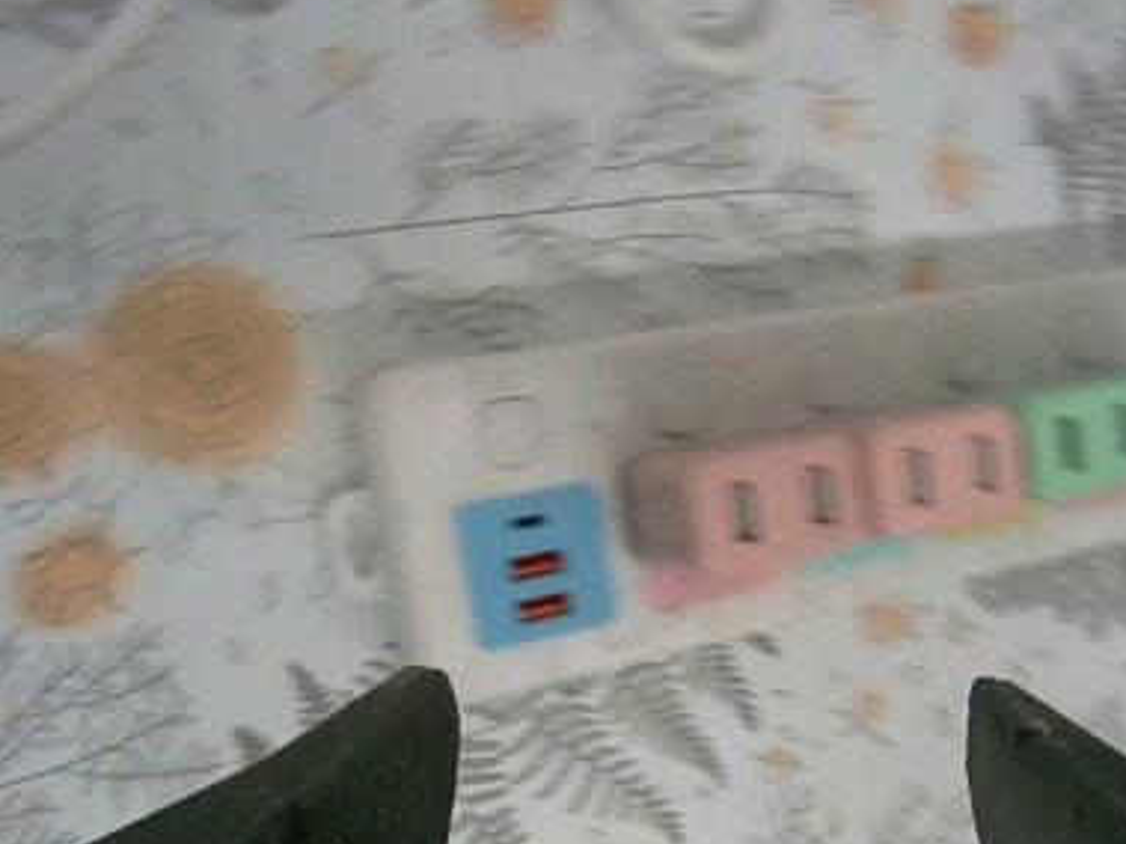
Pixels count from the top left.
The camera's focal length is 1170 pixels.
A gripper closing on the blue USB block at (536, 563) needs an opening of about 3.4 centimeters.
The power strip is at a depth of 26.7 centimeters.
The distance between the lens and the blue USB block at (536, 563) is 27.0 centimeters.
